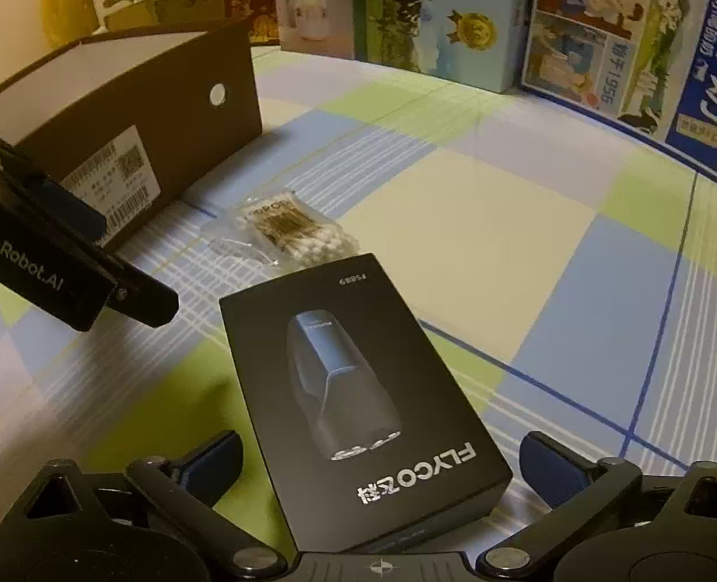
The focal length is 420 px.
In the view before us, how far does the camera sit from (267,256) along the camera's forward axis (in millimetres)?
262

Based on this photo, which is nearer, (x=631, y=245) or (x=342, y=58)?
(x=631, y=245)

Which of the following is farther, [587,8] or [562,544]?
[587,8]

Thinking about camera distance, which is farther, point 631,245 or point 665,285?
point 631,245

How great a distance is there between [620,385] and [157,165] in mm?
337

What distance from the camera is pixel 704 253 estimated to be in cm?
26.2

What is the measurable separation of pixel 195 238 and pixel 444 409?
21.6cm

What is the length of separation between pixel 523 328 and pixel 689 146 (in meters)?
0.336

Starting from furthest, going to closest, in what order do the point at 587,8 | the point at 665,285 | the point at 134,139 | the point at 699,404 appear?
1. the point at 587,8
2. the point at 134,139
3. the point at 665,285
4. the point at 699,404

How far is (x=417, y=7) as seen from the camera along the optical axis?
16.31 inches

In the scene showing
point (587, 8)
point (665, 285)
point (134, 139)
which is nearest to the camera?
point (665, 285)

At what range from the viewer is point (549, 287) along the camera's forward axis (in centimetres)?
24.2

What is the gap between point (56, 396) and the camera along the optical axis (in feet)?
0.660

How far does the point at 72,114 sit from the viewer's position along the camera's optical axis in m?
0.208

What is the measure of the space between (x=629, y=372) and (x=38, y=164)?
0.363 metres

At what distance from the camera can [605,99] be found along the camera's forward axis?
15.10 inches

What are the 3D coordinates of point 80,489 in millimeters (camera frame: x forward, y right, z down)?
(65, -55, 37)

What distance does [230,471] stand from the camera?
115 mm

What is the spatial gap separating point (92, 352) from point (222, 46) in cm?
24.3

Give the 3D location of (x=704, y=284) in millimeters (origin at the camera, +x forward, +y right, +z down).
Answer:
(240, 250, -12)

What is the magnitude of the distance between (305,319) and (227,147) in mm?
242

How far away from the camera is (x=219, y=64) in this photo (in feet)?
0.972

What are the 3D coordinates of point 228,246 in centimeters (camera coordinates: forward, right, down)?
(27.8, -8.6, -3.0)
